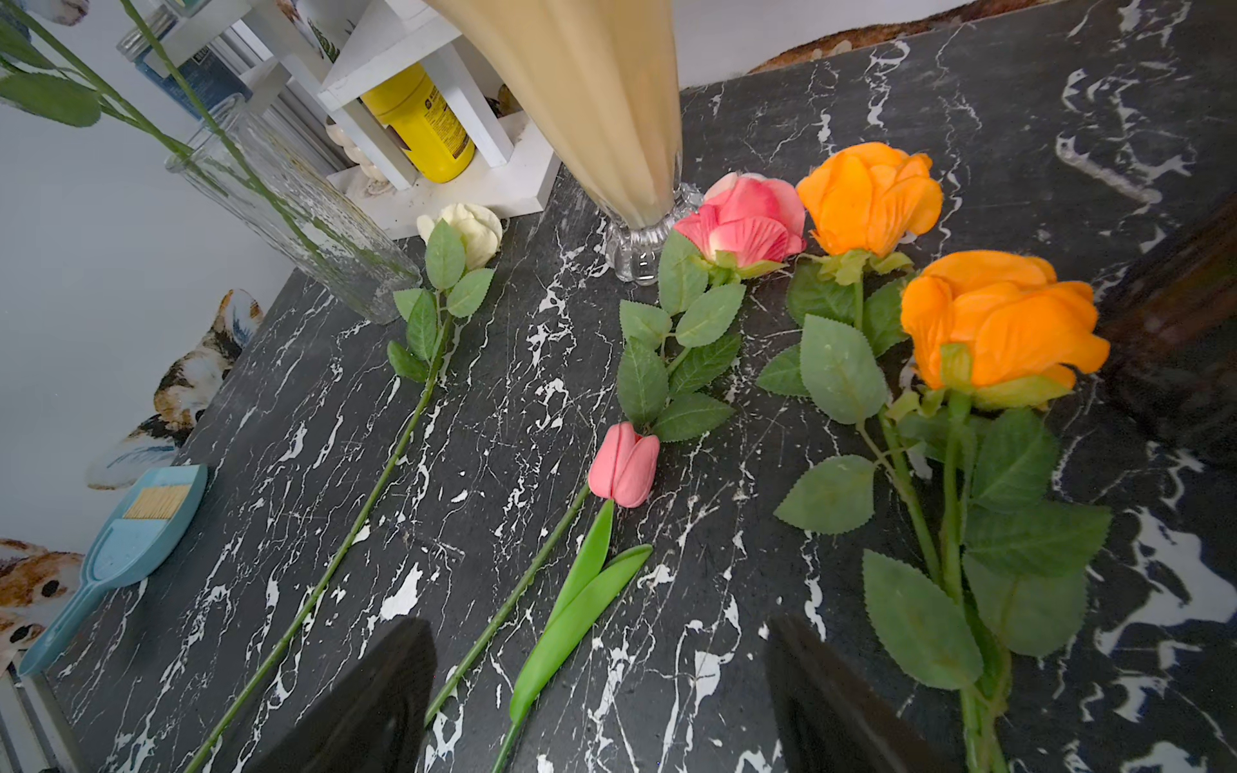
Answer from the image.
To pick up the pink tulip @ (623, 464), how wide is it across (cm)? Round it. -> Approximately 4 centimeters
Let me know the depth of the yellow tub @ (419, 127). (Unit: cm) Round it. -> Approximately 46 centimeters
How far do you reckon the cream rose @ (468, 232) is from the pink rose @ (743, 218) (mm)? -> Approximately 263 millimeters
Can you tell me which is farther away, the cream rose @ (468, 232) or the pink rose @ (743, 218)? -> The cream rose
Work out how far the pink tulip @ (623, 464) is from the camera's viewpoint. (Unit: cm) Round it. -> Approximately 25 centimeters
